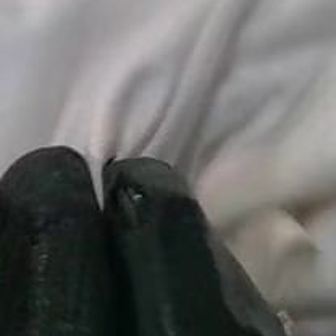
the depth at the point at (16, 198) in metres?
0.083
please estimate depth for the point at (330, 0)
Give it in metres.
0.129
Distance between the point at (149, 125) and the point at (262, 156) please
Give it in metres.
0.022
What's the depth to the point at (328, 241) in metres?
0.117
